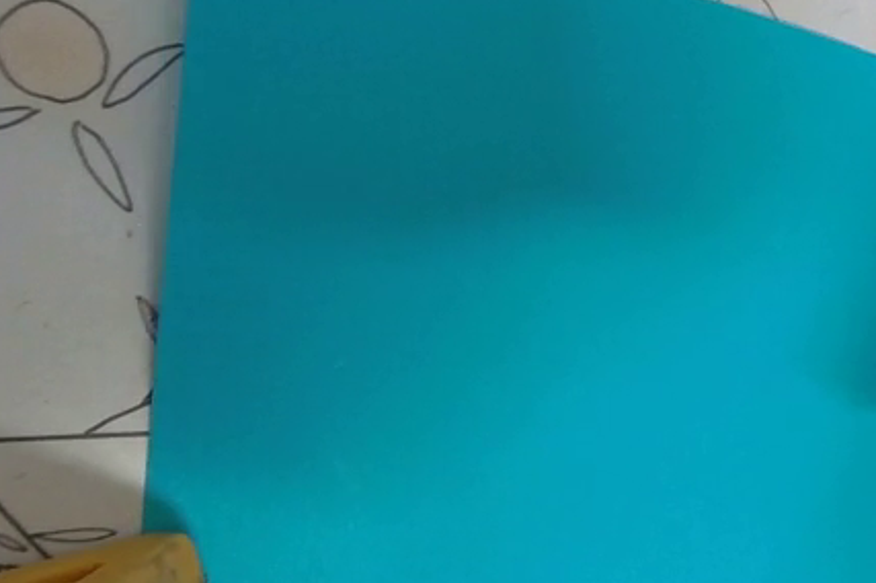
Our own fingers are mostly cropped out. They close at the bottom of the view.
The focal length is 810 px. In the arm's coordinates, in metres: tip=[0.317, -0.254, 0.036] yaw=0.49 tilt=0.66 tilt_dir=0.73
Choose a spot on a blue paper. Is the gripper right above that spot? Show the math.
Blue paper: pixel (589, 286)
Spot straight below the gripper: (462, 475)
Error right in the image ≈ 0.023 m
Error up in the image ≈ 0.023 m
Image right, in the arm's axes = (cos(yaw), sin(yaw)) = (cos(0.49), sin(0.49)) = (0.882, 0.471)
Image up, in the arm's axes = (-sin(yaw), cos(yaw)) = (-0.471, 0.882)
Move = error right × image right + error up × image up = 0.023 × (0.882, 0.471) + 0.023 × (-0.471, 0.882) = (0.009, 0.031) m
New position = tip + move = (0.317, -0.254) + (0.009, 0.031) = (0.326, -0.223) m
Length of the move = √(0.009² + 0.031²) = 0.032 m
Lined up (within 0.02 m)? 0.032 ≥ 0.02, so no
